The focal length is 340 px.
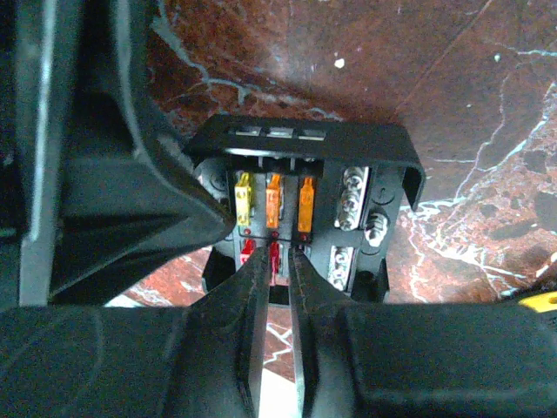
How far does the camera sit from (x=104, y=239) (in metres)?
0.096

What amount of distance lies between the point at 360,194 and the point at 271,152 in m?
0.039

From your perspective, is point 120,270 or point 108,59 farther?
point 120,270

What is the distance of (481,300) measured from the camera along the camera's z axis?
19.3 centimetres

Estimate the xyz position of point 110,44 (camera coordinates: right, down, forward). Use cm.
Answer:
(-2.6, -2.6, 5.2)

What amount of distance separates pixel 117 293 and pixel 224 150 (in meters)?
0.060

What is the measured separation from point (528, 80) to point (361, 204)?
0.243 ft

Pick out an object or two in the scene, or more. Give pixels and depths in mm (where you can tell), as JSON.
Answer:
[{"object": "fuse box", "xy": [365, 138], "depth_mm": 125}, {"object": "red fuse", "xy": [273, 254]}]

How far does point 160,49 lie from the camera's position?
0.436ft

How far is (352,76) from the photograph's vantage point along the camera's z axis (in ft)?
0.425

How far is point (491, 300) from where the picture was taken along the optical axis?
0.627ft

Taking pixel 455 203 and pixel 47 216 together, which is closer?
pixel 47 216

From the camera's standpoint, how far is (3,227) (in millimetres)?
61

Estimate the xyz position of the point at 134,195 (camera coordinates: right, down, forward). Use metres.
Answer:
(-0.040, -0.004, 0.092)

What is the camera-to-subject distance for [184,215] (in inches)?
4.58

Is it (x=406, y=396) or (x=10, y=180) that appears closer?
(x=406, y=396)

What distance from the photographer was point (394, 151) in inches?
4.62

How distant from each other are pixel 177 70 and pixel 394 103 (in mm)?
87
